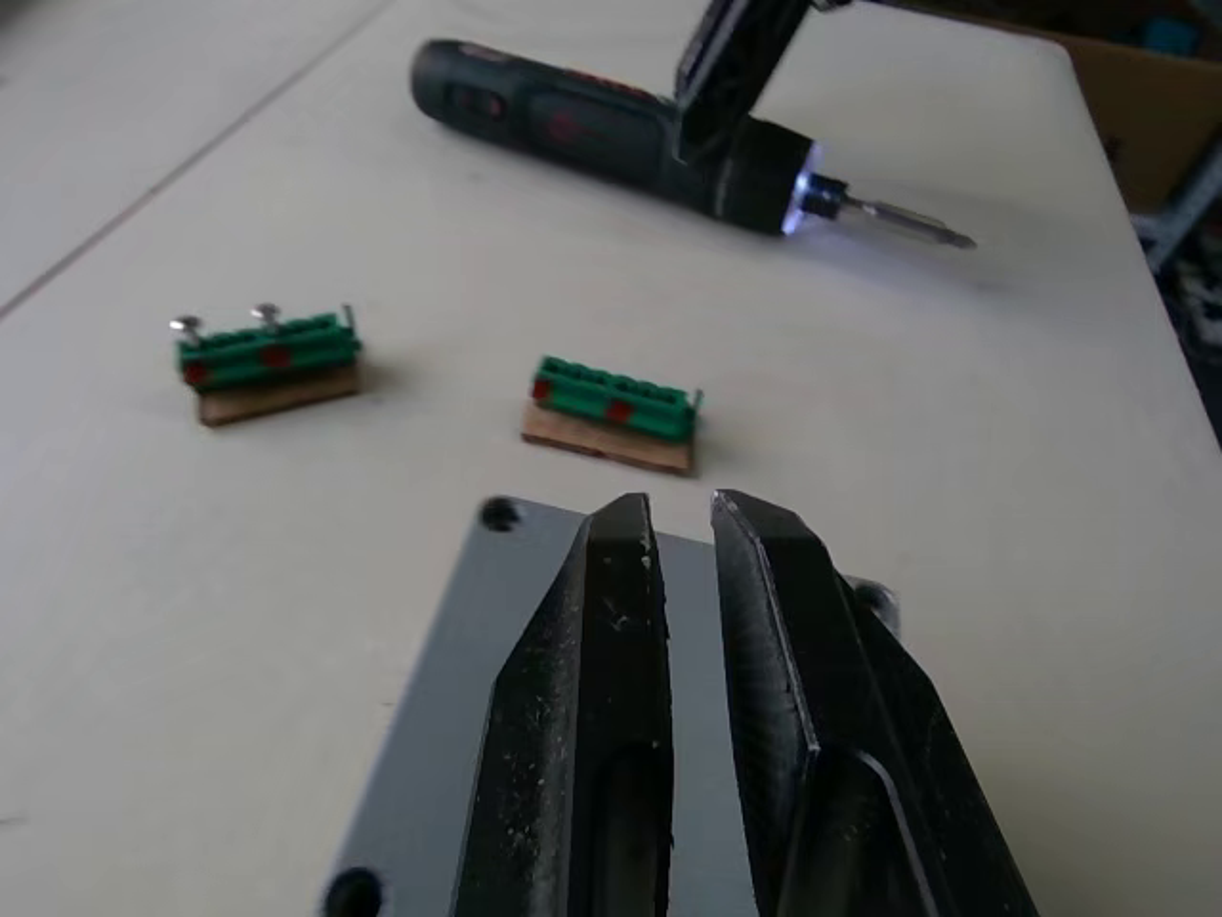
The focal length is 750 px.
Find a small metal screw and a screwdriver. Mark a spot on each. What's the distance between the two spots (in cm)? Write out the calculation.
Small metal screw: pixel (188, 325), depth ≈ 20.5 cm
Screwdriver: pixel (608, 128), depth ≈ 28.8 cm
Offset in the image plane ≈ 14.6 cm
Depth offset = 28.8 − 20.5 = 8.3 cm
Distance = √(offset in the image plane² + depth offset²) = √(14.6² + 8.3²) = 16.8 cm
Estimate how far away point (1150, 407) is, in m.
0.26
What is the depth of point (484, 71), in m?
0.30
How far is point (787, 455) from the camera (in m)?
0.23
